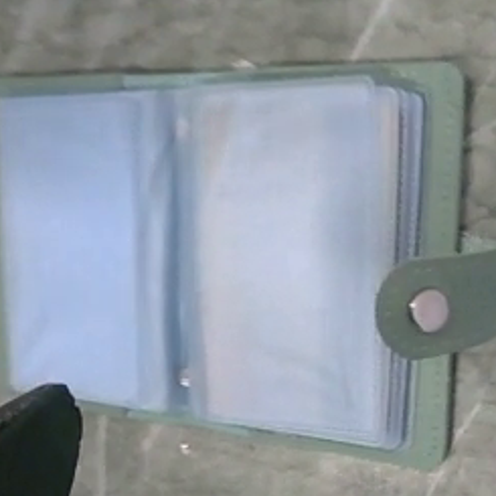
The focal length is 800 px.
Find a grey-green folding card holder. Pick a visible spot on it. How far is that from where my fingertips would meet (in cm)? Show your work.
Where the fingertips would meet: at (308, 396), depth ≈ 14.9 cm
Grey-green folding card holder: at (128, 286), depth ≈ 23.8 cm
Forward = object depth - fingertip depth = 23.8 - 14.9 = 8.9 cm
Right of the fingertips ≈ -5.5 cm
Down from the fingertips ≈ -2.3 cm
Distance = sqrt(forward^2 + right^2 + down^2) = sqrt(8.9^2 + (-5.5)^2 + (-2.3)^2) = 10.7 cm
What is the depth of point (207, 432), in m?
0.244
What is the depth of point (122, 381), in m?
0.241
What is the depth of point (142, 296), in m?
0.236
